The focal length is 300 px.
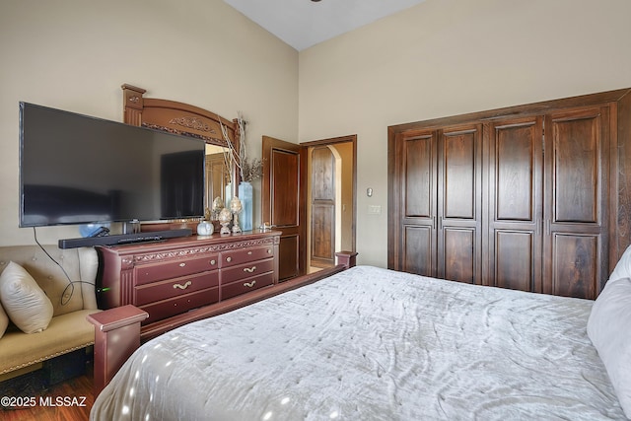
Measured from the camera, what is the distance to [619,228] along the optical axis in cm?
253

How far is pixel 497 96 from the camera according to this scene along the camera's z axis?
3049 millimetres

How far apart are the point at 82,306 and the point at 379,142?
3403 mm

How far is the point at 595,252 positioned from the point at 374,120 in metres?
2.60

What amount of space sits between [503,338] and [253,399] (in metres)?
1.00

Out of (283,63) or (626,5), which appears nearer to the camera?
(626,5)

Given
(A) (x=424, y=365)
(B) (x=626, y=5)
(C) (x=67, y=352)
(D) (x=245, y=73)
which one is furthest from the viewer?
(D) (x=245, y=73)

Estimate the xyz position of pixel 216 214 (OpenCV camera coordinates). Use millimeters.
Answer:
(-1115, 44, 3365)

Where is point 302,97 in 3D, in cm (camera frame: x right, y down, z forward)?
(-20, -174, 459)

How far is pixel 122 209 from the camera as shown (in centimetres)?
240

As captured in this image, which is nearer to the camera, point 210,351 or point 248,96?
point 210,351

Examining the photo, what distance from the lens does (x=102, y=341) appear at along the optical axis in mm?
1088

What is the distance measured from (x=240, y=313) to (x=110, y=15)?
2.78 metres

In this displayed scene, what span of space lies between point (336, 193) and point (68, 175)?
4.26m

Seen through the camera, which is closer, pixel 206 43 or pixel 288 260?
pixel 206 43

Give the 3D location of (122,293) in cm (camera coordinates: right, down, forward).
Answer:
(-140, 60, 217)

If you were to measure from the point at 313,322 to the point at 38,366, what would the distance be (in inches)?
84.3

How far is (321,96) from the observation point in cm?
436

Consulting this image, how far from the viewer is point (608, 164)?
257 cm

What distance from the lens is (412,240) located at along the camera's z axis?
11.7 feet

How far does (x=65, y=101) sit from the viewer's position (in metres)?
2.28

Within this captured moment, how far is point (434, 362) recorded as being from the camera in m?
1.01

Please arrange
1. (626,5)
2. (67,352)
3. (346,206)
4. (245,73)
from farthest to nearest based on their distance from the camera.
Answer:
(346,206), (245,73), (626,5), (67,352)
